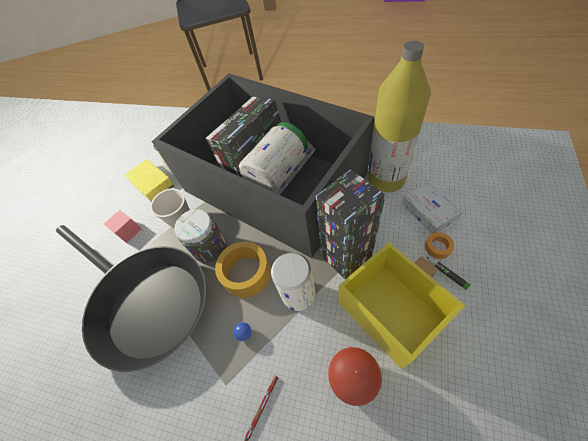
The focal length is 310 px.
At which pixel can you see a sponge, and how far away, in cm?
(148, 179), 77.4 cm

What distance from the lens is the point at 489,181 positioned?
692 millimetres

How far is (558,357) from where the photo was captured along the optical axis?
1.623 ft

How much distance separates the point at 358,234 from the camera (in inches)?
18.90

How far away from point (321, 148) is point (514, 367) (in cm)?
56.5

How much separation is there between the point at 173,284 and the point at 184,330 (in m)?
0.103

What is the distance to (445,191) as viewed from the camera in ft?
2.267

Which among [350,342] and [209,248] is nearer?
[350,342]

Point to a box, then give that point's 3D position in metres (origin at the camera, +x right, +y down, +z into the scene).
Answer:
(431, 208), at (0.285, -0.025, 0.637)

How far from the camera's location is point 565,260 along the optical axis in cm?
57.7

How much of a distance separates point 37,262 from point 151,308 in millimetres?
338

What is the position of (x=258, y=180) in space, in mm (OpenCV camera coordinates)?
(-69, -77, 590)

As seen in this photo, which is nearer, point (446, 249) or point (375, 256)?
point (375, 256)

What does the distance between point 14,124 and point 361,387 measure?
133.1 centimetres

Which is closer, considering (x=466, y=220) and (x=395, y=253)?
(x=395, y=253)

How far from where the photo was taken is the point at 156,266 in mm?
666

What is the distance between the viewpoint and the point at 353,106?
1.942 m

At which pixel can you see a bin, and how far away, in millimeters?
(398,303), 567 millimeters

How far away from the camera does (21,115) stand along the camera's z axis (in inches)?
41.95

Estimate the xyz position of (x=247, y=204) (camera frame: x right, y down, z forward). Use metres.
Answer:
(-0.093, -0.032, 0.611)
